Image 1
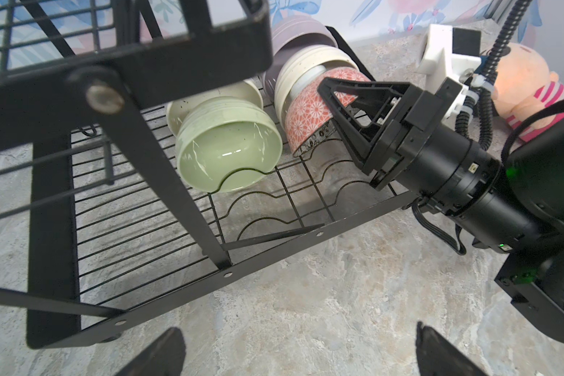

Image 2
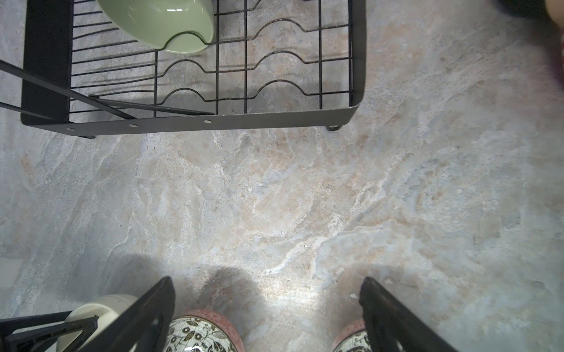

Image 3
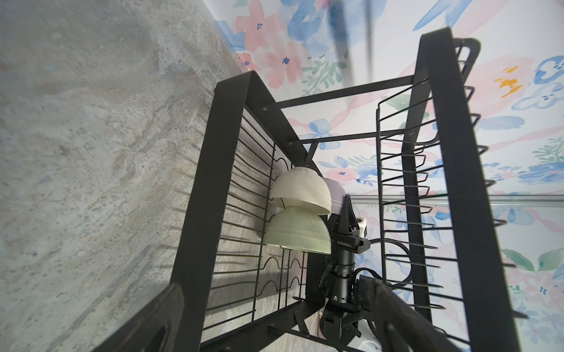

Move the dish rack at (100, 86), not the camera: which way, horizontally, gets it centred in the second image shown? right
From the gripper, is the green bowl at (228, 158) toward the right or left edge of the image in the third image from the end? left
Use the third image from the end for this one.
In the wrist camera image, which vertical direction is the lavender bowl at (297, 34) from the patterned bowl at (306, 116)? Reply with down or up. up
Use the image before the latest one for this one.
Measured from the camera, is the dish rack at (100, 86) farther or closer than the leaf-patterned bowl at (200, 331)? farther
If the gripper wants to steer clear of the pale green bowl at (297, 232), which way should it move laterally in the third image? left
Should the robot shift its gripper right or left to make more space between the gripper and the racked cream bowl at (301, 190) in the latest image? left
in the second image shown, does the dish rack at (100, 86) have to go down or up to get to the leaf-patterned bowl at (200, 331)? down
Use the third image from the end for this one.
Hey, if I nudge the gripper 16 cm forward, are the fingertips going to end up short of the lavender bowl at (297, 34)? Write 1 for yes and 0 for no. 1
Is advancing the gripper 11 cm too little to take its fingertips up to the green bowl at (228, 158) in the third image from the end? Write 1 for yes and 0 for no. 1
